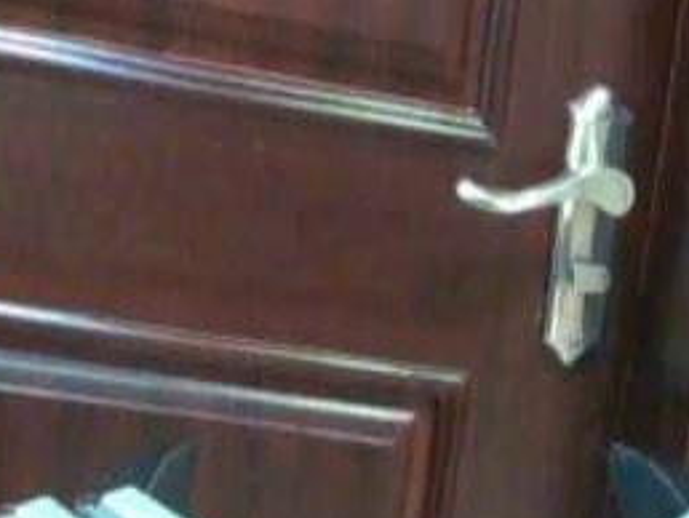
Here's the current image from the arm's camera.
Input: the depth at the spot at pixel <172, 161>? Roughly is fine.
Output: 60 cm
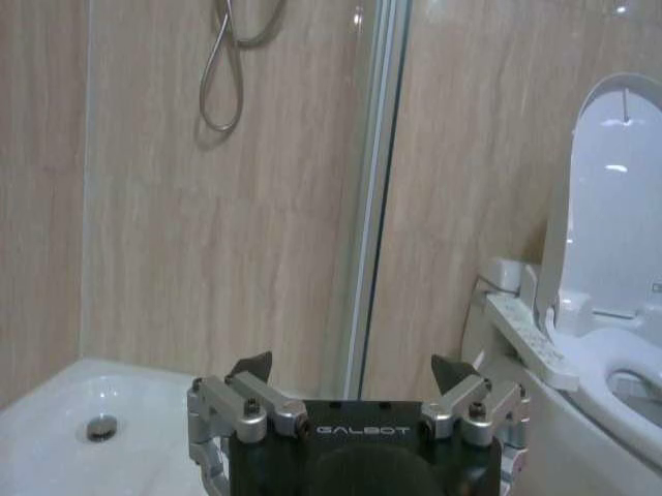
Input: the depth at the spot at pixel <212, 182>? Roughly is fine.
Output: 101 cm
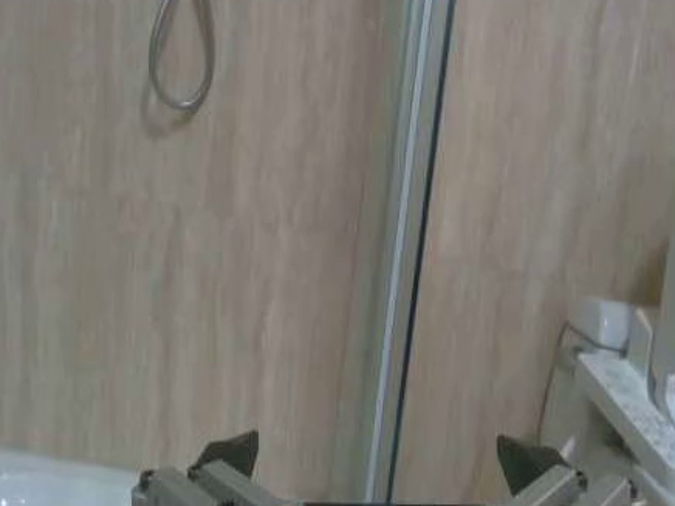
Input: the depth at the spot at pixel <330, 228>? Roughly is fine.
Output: 104 cm
